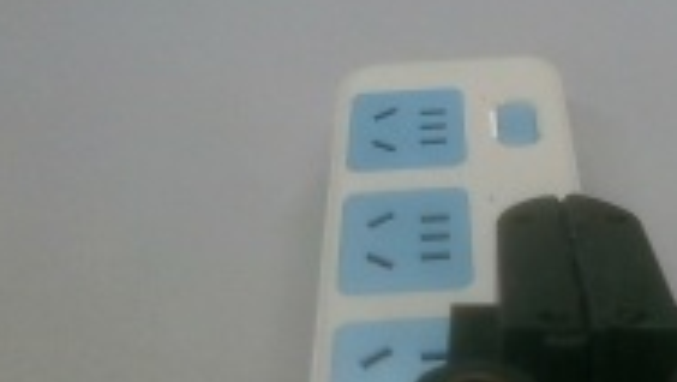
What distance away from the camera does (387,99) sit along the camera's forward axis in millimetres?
245

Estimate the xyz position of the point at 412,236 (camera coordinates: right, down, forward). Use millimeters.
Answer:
(20, 12, 207)

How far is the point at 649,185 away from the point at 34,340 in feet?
0.629

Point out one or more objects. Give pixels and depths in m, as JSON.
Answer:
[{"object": "small switches", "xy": [513, 117], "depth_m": 0.232}, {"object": "power strip", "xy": [426, 239], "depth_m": 0.205}]

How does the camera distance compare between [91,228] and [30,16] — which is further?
[30,16]

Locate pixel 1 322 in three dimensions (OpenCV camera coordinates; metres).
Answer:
(-0.096, 0.039, 0.250)

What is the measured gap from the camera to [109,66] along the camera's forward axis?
0.327 metres

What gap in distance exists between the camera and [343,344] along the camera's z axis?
189 mm

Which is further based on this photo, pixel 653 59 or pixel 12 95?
pixel 12 95

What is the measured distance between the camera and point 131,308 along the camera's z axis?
0.245 m

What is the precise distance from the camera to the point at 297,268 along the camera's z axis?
0.245 meters

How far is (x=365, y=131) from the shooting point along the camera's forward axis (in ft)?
0.779

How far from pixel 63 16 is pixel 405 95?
0.579 feet

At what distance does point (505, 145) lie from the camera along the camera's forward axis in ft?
0.736

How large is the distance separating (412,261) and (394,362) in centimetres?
2.9

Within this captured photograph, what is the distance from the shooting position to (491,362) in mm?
83

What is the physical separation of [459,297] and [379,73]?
0.092m

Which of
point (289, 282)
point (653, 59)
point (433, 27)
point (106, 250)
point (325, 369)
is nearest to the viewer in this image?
point (325, 369)
